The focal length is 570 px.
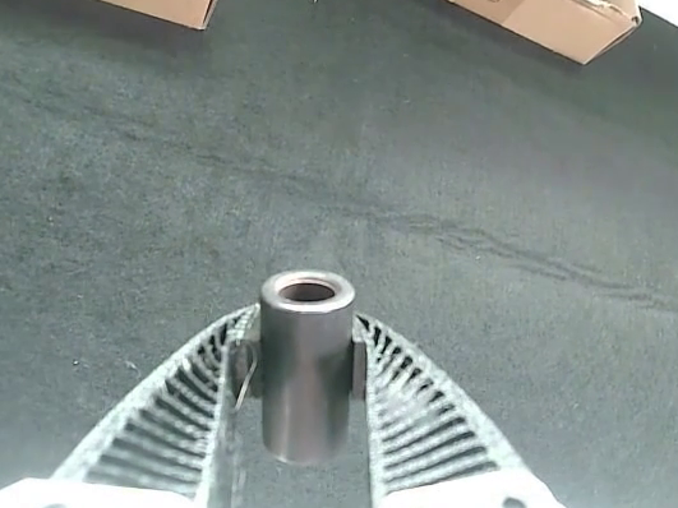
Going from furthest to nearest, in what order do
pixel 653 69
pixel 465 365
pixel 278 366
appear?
pixel 653 69, pixel 465 365, pixel 278 366

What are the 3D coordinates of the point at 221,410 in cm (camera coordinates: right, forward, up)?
(-2.0, 9.8, -2.6)

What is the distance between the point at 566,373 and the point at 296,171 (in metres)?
0.197

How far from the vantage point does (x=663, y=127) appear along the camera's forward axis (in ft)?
1.589

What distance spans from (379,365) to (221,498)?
0.125 feet

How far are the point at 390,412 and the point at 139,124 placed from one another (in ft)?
0.754

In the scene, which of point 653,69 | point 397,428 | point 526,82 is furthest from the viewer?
point 653,69

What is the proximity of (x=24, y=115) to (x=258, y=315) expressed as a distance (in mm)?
197

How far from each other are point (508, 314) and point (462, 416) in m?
0.256

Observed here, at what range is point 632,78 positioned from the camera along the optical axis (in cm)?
49.1

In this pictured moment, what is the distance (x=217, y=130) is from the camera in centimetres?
29.9

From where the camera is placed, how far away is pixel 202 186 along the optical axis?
0.934 ft

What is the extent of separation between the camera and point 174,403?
9.7cm

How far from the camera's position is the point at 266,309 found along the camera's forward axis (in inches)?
4.60

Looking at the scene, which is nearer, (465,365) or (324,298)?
(324,298)

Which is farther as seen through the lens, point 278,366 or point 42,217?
point 42,217

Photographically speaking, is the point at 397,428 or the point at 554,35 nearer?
the point at 397,428

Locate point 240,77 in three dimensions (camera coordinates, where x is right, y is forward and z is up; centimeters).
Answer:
(-5.5, 31.7, 9.8)

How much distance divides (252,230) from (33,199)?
9.7 cm

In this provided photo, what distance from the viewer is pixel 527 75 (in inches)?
16.91

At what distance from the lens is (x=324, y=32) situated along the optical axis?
0.356 meters

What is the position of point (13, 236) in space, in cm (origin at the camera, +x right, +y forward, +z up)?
(-13.5, 24.0, 0.7)

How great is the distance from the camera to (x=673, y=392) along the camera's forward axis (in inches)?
14.79
